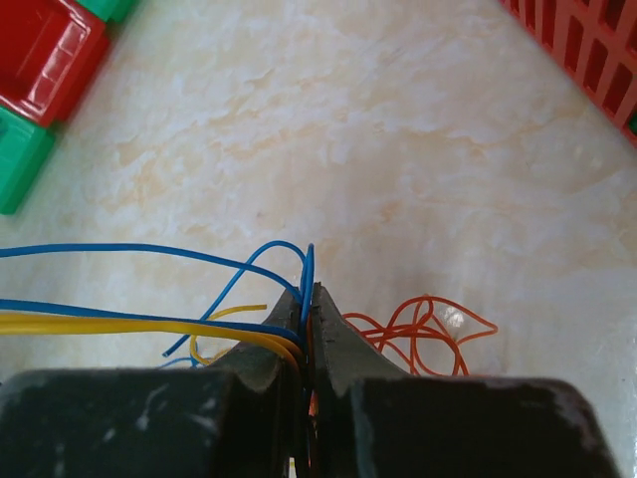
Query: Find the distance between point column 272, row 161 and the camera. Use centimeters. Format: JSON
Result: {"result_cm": 28.7}
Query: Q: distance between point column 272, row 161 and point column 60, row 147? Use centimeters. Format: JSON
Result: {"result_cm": 27.9}
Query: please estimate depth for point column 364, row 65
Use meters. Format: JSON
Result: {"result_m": 0.268}
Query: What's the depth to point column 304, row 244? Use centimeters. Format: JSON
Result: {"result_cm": 26.1}
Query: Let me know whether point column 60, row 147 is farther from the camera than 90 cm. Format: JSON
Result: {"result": false}
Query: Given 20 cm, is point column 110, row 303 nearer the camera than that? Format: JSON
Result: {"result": false}
